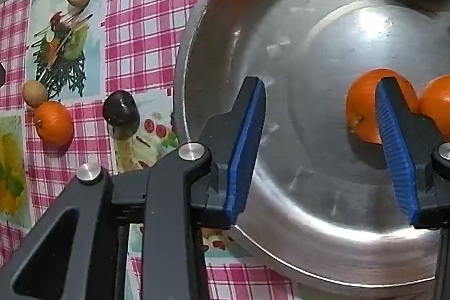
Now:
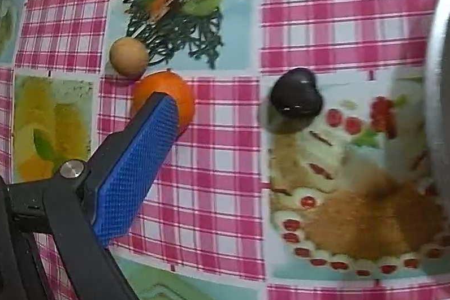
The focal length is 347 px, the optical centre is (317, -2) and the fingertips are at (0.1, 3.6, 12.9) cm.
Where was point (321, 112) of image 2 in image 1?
[140, 122]
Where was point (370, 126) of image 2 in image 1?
[171, 131]
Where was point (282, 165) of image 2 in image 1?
[124, 163]
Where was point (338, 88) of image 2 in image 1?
[149, 104]
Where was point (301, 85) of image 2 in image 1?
[119, 103]
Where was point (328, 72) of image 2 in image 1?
[142, 91]
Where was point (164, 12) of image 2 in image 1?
[55, 59]
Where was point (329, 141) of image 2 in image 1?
[148, 143]
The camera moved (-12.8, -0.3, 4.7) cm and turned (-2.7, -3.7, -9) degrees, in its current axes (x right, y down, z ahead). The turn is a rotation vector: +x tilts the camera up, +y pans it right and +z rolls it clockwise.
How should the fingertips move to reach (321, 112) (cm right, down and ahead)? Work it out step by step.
In image 1: (140, 122)
Lens distortion: too large to triangulate
Estimated depth ≈ 18.4 cm
Right of the camera ≈ 0.2 cm
Down from the camera ≈ 6.3 cm
From the fingertips = (right, down, depth) - fingertips = (0.2, 6.3, 18.4) - (0.1, 3.6, 12.9) = (0.1, 2.7, 5.5) cm
Between the fingers? no
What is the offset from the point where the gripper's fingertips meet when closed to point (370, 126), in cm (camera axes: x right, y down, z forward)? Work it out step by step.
In image 1: (171, 131)
Lens distortion: too large to triangulate
Estimated depth ≈ 17.7 cm
Right of the camera ≈ 2.9 cm
Down from the camera ≈ 6.9 cm
From the fingertips = (right, down, depth) - fingertips = (2.9, 6.9, 17.7) - (0.1, 3.6, 12.9) = (2.8, 3.3, 4.8) cm
Between the fingers? no
